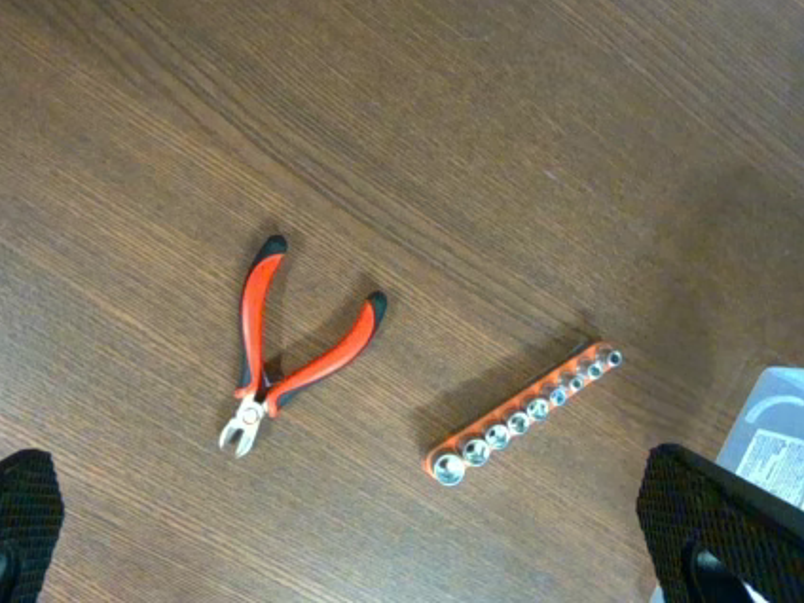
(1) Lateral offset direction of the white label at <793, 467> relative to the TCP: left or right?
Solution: right
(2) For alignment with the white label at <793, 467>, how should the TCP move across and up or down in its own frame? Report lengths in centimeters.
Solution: 21.8 cm to the right, 15.2 cm down
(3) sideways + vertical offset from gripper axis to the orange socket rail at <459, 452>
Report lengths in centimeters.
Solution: 5.4 cm to the right, 15.6 cm down
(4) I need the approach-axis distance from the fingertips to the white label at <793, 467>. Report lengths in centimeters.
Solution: approx. 15.7 cm
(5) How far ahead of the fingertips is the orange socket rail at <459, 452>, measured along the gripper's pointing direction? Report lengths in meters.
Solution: approx. 0.172 m
